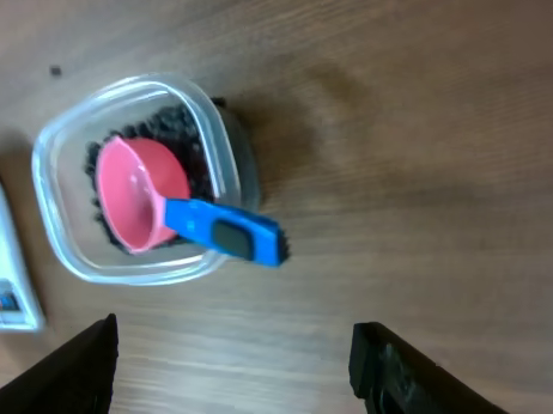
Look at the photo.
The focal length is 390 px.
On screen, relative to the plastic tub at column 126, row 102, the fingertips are lower.
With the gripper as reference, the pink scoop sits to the left.
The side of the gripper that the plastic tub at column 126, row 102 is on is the left.
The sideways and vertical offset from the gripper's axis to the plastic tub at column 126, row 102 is 7.0 cm to the left and 2.7 cm up.
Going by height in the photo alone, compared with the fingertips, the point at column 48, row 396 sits lower.
